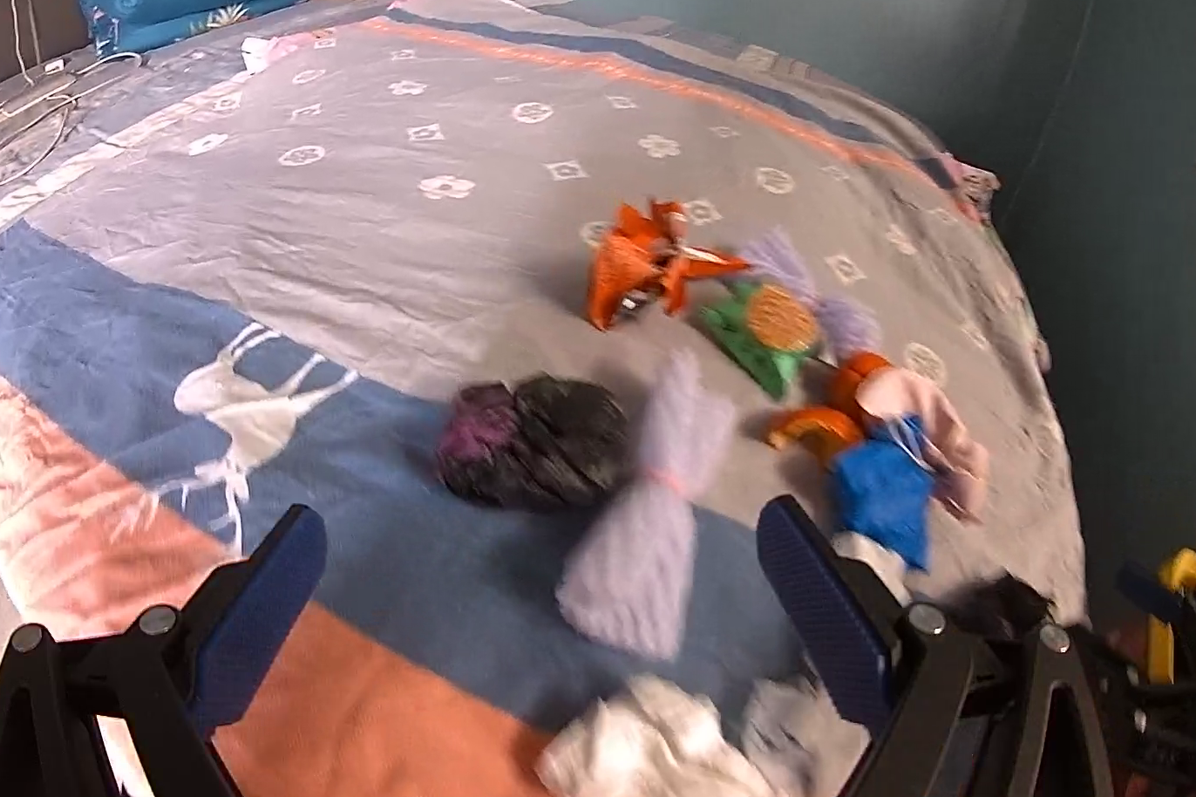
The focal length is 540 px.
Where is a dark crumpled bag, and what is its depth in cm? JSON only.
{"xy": [531, 439], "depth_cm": 21.7}
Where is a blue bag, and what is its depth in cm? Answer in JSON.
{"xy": [883, 484], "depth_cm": 24.0}
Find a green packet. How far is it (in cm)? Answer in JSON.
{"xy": [767, 330], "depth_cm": 31.8}
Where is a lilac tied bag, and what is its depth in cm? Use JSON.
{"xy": [654, 515], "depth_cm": 20.9}
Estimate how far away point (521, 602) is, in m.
0.210
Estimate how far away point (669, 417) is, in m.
0.248
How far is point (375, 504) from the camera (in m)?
0.232
